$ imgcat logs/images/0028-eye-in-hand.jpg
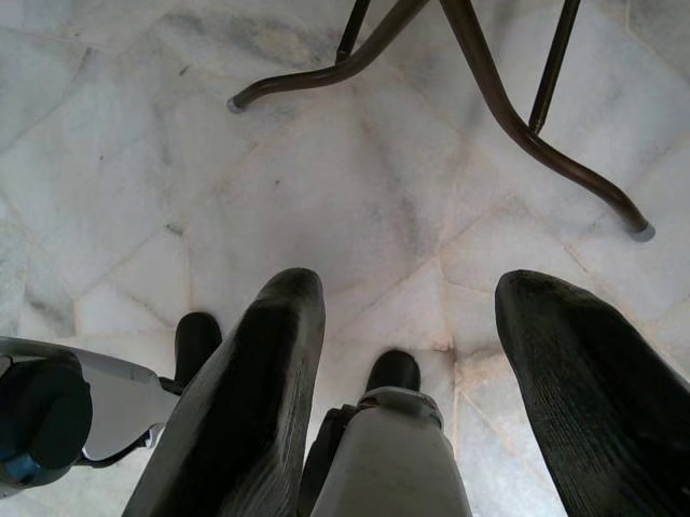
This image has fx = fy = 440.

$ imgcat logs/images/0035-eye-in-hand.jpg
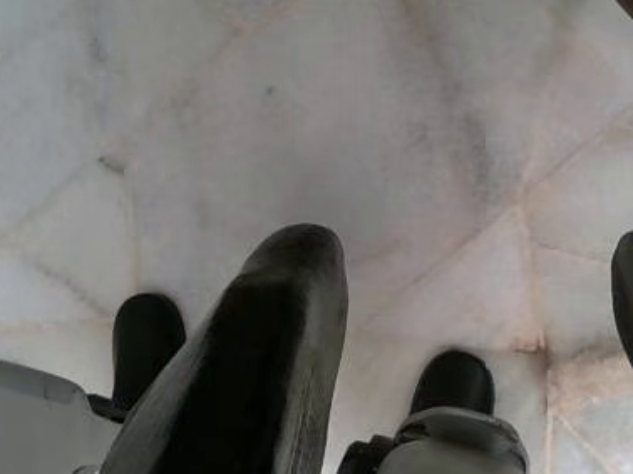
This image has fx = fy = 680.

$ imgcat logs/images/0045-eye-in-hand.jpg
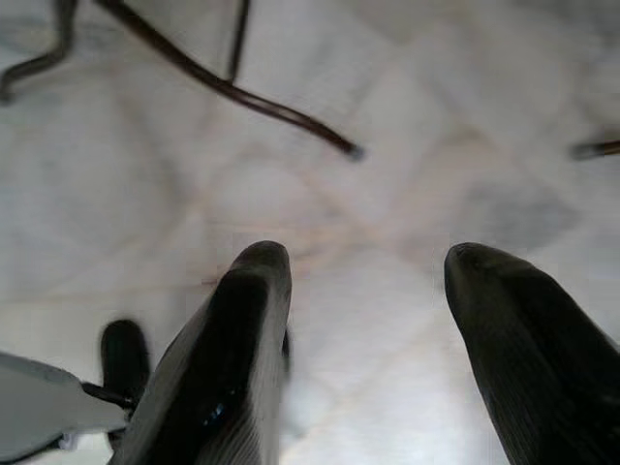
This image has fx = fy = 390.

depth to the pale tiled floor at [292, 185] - 64.3 cm.
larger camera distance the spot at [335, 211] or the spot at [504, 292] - The spot at [335, 211].
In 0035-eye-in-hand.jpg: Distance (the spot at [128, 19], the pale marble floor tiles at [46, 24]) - 9.7 cm.
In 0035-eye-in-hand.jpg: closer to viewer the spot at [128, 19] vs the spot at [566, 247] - The spot at [566, 247].
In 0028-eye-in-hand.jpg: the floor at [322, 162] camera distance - 67.0 cm.
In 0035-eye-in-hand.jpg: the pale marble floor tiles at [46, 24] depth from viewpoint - 75.0 cm.
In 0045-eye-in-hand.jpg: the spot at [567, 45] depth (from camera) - 80.3 cm.
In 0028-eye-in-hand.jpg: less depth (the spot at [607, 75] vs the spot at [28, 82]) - The spot at [607, 75].
